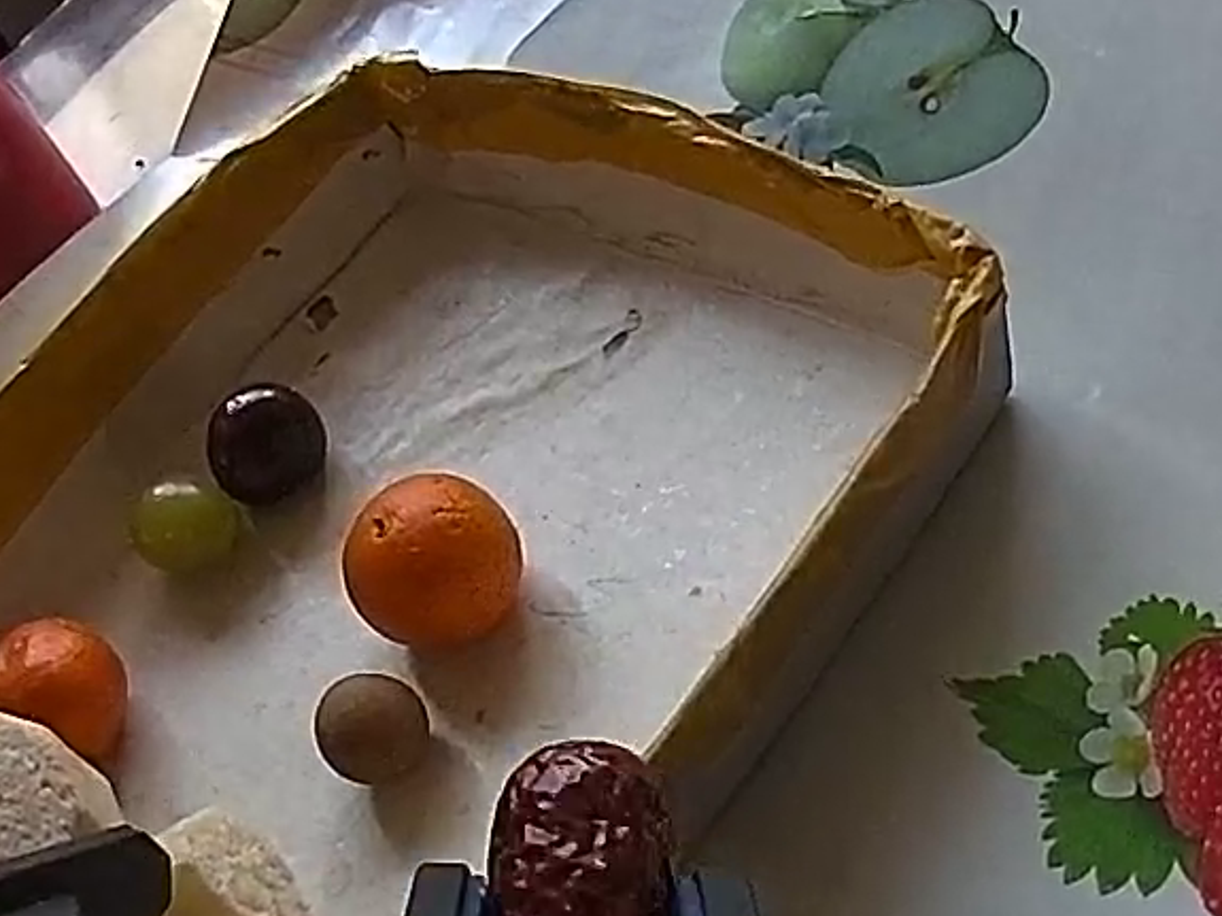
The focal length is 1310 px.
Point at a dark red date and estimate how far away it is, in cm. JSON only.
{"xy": [576, 838], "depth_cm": 12.2}
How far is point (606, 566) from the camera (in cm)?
26.7
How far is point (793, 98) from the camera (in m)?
0.312
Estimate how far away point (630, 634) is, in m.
0.256
